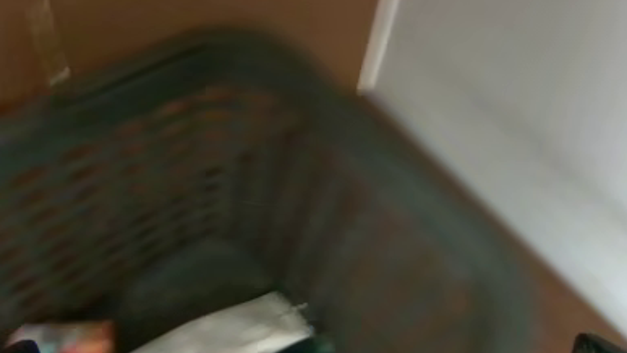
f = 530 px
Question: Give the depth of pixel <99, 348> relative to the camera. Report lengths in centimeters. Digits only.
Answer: 44.9

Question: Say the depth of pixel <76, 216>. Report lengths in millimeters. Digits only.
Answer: 394

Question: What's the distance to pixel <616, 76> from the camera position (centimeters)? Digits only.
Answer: 50.8

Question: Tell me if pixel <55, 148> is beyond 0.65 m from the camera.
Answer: No

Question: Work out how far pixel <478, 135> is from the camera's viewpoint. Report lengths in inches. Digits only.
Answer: 26.5

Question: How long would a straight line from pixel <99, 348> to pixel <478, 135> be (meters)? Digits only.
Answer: 0.496

